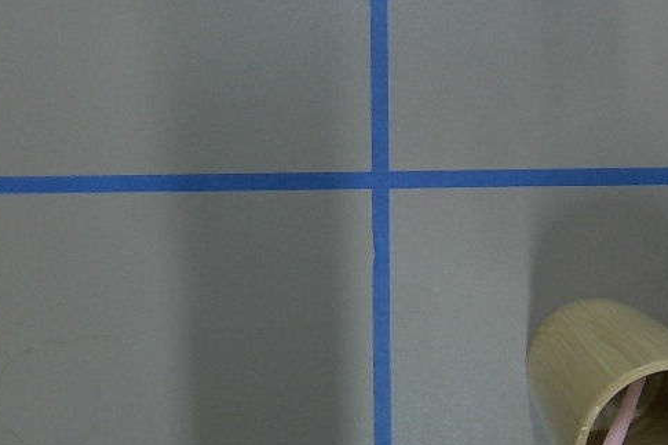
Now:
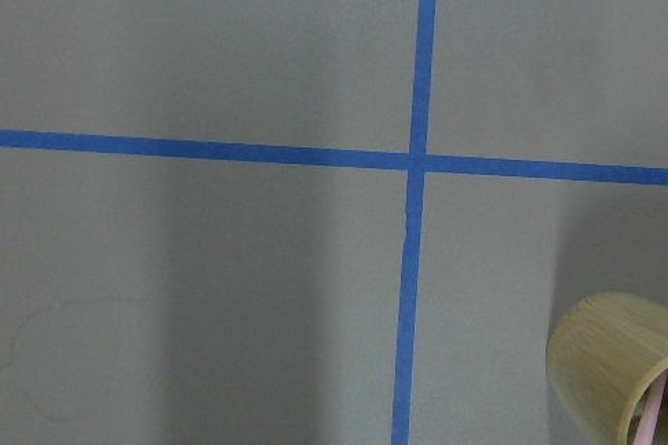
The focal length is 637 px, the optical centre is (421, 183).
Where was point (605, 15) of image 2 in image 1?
[563, 14]
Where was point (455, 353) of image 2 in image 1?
[433, 370]
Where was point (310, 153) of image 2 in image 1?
[272, 178]
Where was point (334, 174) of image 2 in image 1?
[297, 197]
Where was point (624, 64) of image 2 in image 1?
[587, 62]
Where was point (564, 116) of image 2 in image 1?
[527, 121]
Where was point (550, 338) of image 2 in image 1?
[528, 350]
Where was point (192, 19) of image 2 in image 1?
[145, 53]
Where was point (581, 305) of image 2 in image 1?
[558, 314]
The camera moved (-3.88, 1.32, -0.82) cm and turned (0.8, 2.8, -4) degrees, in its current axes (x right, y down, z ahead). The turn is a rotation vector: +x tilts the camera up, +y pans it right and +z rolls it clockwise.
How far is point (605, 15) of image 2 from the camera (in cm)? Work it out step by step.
In image 1: (563, 14)
Lens distortion: small
With the camera's turn undone = (563, 14) rotated by (-0.8, -2.8, 4) degrees = (541, 34)
Parallax in x = 541 - 605 = -64 px
Pixels from centre = 541 - 421 = 120 px
Depth = (focal length * move right - pixels from centre * move ahead) / parallax = (637 * (-3.88) - 120 * (-0.82)) / (-64) = (-2471.56 - (-98.4)) / (-64) = -2373.16 / (-64) = 37.1 cm
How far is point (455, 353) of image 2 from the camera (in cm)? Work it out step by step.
In image 1: (433, 370)
Lens distortion: small
With the camera's turn undone = (433, 370) rotated by (-0.8, -2.8, 4) degrees = (388, 379)
Parallax in x = 388 - 455 = -67 px
Pixels from centre = 388 - 421 = -33 px
Depth = (focal length * move right - pixels from centre * move ahead) / parallax = (637 * (-3.88) - (-33) * (-0.82)) / (-67) = (-2471.56 - 27.06) / (-67) = -2498.62 / (-67) = 37.3 cm
